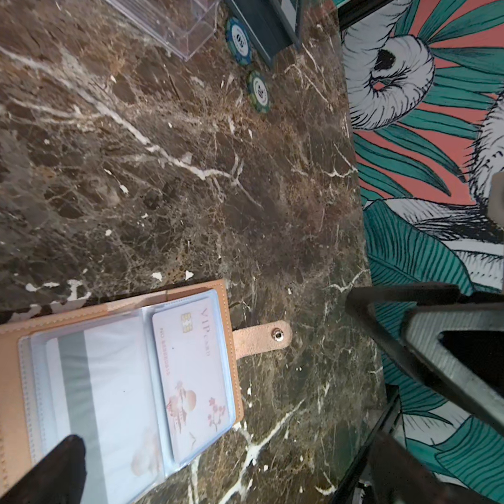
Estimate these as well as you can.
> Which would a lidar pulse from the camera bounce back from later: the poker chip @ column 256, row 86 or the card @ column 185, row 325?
the poker chip
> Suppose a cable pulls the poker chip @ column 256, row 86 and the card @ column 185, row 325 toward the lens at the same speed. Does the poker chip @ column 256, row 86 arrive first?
no
